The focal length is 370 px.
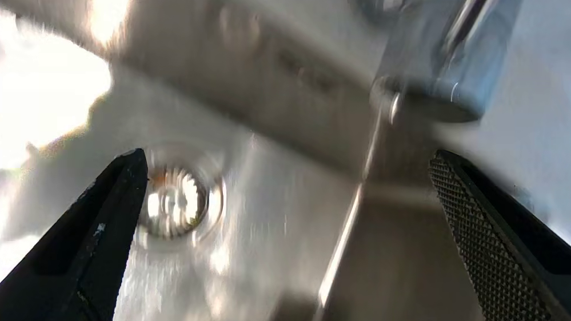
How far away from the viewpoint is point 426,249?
1.253ft

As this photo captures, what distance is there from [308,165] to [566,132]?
0.791 feet

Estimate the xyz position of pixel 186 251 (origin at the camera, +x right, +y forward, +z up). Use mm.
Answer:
(-105, 387, -96)

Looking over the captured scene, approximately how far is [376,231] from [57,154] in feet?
1.11

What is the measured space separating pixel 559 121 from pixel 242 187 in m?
0.29

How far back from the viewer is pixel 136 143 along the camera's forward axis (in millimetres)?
353

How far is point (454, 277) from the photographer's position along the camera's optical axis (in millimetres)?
354

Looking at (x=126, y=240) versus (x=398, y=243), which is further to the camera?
(x=398, y=243)

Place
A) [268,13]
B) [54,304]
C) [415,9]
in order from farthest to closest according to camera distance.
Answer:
[268,13], [415,9], [54,304]

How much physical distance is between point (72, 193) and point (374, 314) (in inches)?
12.87

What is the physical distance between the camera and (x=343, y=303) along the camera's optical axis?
1.419 feet

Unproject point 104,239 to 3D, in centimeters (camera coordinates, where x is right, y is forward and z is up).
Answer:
(-4.2, 8.3, -1.8)

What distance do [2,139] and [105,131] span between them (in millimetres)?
82

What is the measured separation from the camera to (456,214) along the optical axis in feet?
0.35

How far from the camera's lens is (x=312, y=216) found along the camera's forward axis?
46.2 cm

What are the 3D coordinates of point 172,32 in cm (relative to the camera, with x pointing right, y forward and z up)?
(-7.7, 25.1, 8.6)

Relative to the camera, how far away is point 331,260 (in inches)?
18.84

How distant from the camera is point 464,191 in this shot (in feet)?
0.34

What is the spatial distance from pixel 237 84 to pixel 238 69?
2.8cm

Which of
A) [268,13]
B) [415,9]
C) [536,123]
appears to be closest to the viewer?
[415,9]

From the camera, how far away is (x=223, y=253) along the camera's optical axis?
0.41 meters

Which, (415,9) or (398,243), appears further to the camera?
(398,243)

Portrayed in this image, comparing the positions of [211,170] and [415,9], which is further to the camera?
[211,170]
